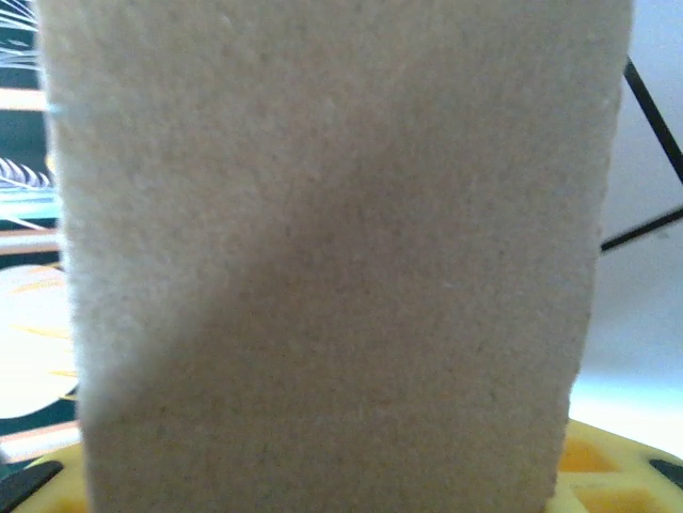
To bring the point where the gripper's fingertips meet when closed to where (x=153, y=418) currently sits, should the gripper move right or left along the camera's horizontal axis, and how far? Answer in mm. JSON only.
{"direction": "left", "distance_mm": 27}

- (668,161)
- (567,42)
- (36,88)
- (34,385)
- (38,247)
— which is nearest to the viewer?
(567,42)

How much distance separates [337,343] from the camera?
6.0 cm

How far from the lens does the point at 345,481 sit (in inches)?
2.47

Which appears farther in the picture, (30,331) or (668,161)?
(30,331)

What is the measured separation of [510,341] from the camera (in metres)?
0.06

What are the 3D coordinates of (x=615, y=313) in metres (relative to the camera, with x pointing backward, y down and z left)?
(-0.153, 0.019, -0.100)

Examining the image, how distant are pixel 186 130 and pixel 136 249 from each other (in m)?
0.02

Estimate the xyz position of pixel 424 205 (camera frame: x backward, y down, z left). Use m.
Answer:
(-0.059, -0.008, -0.012)

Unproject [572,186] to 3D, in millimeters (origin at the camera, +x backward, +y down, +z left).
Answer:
(-59, -11, -33)

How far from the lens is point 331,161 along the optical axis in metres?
0.06

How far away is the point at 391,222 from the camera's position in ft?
0.19

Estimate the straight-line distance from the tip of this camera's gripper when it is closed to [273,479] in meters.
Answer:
0.04

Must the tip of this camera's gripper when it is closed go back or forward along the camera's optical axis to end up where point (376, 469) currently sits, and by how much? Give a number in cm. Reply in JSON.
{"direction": "back", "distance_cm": 3.0}

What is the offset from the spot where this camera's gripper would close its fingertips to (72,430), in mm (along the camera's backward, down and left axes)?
(-591, 243, 444)

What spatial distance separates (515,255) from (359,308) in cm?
2.4

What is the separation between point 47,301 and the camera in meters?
0.74

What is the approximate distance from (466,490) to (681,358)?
0.12m

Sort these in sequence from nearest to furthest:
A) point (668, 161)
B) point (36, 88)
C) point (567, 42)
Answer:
point (567, 42)
point (668, 161)
point (36, 88)

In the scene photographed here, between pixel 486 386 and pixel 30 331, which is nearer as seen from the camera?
pixel 486 386

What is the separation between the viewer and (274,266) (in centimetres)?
5.8

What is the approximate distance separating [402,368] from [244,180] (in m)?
0.04

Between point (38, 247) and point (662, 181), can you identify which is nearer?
point (662, 181)

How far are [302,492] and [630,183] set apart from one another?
0.15 m

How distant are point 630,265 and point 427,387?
124 mm

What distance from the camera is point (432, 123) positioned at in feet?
0.19

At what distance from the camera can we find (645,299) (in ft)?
0.47
